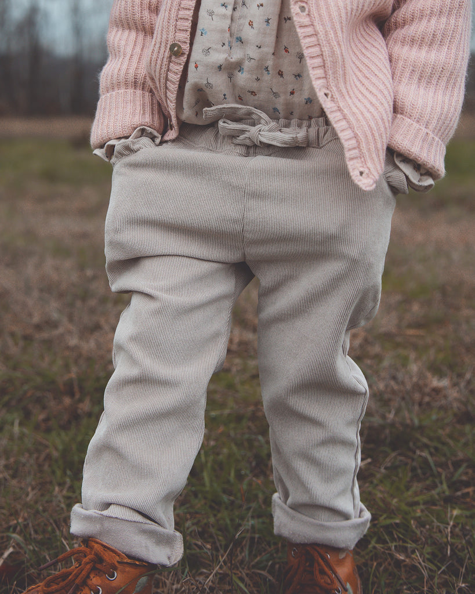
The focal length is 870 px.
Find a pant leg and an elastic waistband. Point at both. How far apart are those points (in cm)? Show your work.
Pant leg: pixel (160, 341), depth ≈ 87.1 cm
Elastic waistband: pixel (253, 130), depth ≈ 88.6 cm
Offset in the image plane ≈ 23.2 cm
Depth offset = 88.6 - 87.1 = 1.5 cm
Distance = sqrt(offset in the image plane^2 + depth offset^2) = sqrt(23.2^2 + 1.5^2) = 23.2 cm
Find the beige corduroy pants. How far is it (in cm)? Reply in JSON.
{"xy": [189, 310], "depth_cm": 88.3}
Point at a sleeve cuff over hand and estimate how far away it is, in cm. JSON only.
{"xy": [124, 116], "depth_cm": 92.5}
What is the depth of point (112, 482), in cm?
85.4
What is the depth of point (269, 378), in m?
0.95
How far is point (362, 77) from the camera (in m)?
0.85
